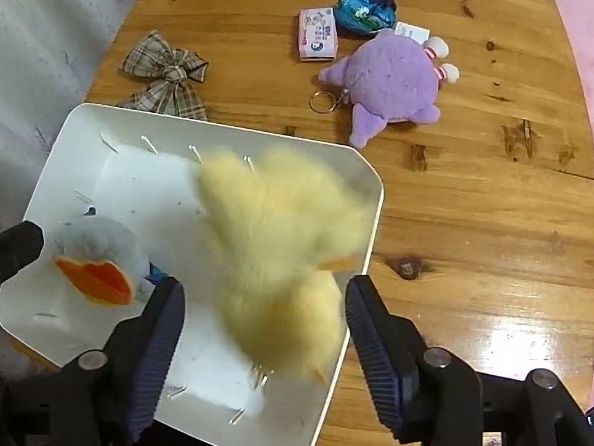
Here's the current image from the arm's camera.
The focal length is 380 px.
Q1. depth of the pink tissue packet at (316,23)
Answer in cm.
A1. 40.5

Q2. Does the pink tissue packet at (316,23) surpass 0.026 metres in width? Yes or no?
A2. yes

